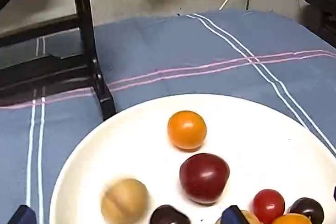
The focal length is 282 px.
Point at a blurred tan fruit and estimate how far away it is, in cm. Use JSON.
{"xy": [124, 202], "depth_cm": 20.2}
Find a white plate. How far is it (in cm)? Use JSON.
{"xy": [279, 135], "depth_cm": 25.8}
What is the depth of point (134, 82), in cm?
36.8
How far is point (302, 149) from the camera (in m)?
0.24
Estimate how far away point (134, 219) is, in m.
0.21
